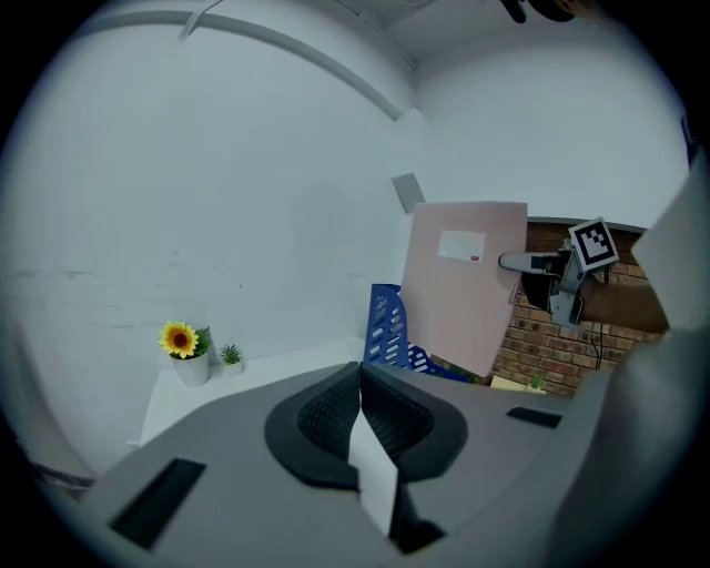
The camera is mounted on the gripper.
Locate any folder with one point. It may not be in the frame, in which case answer 'missing'. [466, 284]
How far back from the lens is the holder at pixel [385, 327]? It may not be in the frame, in which case answer 'missing'. 38.3 centimeters
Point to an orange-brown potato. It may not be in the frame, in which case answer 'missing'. missing
